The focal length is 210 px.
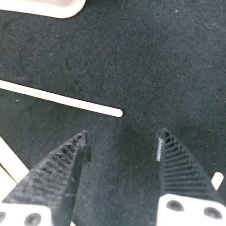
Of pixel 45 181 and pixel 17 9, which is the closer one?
pixel 45 181

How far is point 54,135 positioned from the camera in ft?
0.508

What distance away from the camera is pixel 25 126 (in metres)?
0.155

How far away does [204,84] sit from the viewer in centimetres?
16.0

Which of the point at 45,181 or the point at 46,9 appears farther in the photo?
the point at 46,9

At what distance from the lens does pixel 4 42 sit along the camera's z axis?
16.1cm

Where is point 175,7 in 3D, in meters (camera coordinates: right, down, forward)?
(0.047, -0.081, 0.165)

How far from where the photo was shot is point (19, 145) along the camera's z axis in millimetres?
154

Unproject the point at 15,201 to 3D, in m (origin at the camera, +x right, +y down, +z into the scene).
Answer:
(-0.036, 0.033, 0.079)

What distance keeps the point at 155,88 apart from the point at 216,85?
0.045 m

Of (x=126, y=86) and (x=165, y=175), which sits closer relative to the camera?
(x=165, y=175)

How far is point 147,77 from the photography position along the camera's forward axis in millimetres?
160

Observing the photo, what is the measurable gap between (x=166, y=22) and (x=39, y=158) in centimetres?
13.8

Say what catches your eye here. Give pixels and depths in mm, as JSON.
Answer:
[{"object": "round-ended stick", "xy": [53, 96], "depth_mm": 157}]

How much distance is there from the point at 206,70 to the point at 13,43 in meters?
0.147

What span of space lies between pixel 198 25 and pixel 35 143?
0.151 metres

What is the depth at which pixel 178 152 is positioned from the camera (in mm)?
109

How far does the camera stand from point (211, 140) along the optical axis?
0.512ft
